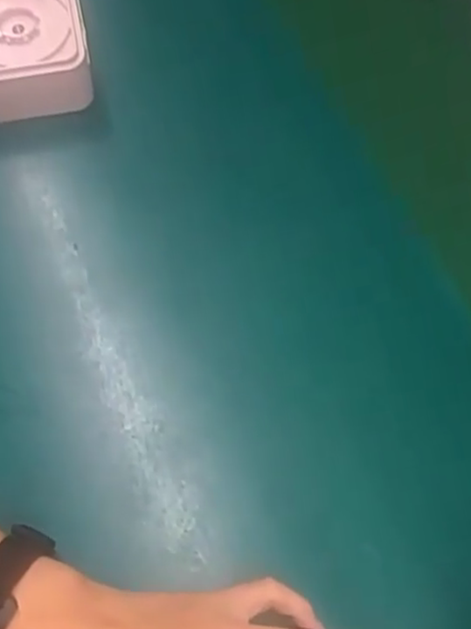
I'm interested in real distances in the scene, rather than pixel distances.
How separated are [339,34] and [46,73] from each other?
53.6cm

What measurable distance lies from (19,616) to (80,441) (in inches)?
4.69

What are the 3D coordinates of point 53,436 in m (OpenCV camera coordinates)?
(-0.113, 0.076, 0.407)

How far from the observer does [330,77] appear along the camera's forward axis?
0.995 meters

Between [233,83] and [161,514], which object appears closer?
[161,514]

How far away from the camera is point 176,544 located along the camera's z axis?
38.4 centimetres

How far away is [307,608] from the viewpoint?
341 mm

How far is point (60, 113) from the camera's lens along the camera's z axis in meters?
0.509

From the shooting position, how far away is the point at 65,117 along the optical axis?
0.512 meters

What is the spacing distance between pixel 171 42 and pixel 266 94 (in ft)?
0.605

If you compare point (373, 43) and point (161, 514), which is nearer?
point (161, 514)

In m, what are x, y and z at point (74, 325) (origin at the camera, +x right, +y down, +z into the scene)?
(-0.107, 0.008, 0.439)

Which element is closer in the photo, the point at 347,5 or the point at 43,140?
the point at 43,140

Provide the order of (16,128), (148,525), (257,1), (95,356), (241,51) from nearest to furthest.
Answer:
(148,525) → (95,356) → (16,128) → (257,1) → (241,51)

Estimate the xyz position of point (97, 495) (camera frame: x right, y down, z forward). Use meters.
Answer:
(-0.083, 0.109, 0.390)

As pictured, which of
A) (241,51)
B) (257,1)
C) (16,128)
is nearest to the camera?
(16,128)

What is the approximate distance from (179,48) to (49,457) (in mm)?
652

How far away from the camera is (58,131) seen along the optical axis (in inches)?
20.47

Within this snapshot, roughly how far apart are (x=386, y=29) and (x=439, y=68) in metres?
0.089

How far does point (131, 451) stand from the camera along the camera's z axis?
0.406 meters

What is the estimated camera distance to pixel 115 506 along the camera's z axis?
38.9 cm

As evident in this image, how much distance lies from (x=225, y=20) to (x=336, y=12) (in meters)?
0.136

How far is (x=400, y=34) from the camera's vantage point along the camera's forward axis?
89.0 centimetres
